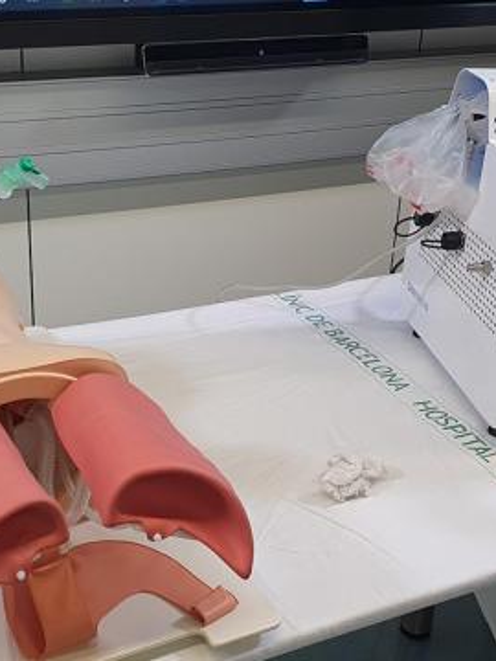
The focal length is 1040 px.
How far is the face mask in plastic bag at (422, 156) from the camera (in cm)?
149.4
